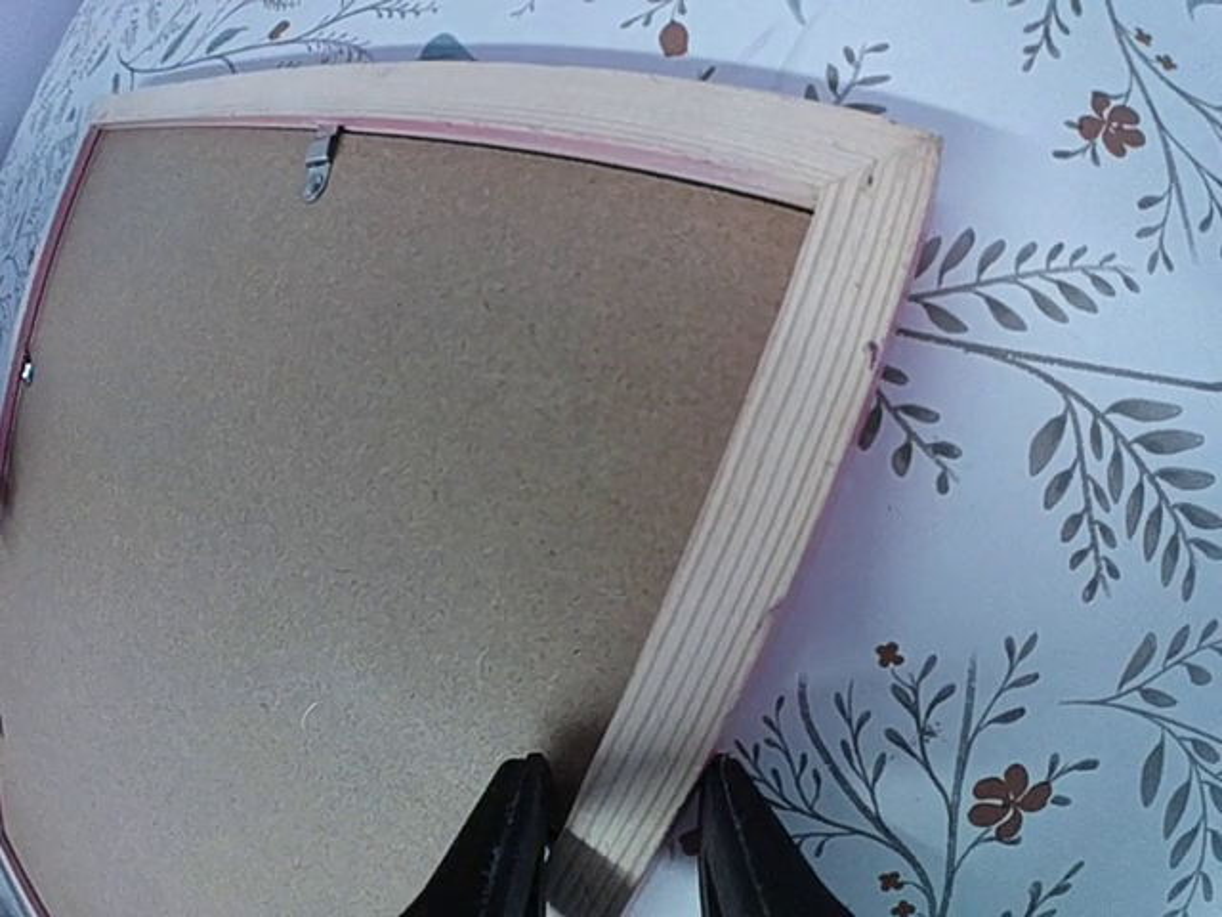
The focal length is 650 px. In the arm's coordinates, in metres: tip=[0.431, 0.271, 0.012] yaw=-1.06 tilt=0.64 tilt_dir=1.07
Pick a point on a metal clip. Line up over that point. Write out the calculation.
Metal clip: at (319, 153)
Spot straight below the gripper: (622, 788)
Gap right in the image ≈ -0.078 m
Gap up in the image ≈ 0.132 m
Image right, in the arm's axes = (cos(yaw), sin(yaw)) = (cos(-1.06), sin(-1.06)) = (0.489, -0.872)
Image up, in the arm's axes = (-sin(yaw), cos(yaw)) = (0.872, 0.489)
Move = gap right * image right + gap up * image up = -0.078 * (0.489, -0.872) + 0.132 * (0.872, 0.489) = (0.077, 0.133) m
New position = tip + move = (0.431, 0.271) + (0.077, 0.133) = (0.508, 0.404) m
Length of the move = sqrt(0.077^2 + 0.133^2) = 0.154 m
Lined up before the move (within 0.02 m)? 0.154 >= 0.02, so no
